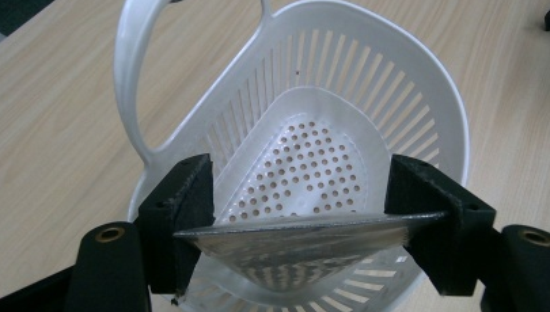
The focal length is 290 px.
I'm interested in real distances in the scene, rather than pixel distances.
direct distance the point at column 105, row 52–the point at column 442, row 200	29.4 cm
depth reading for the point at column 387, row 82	17.4 cm
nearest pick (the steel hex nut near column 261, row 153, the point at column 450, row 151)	steel hex nut not found
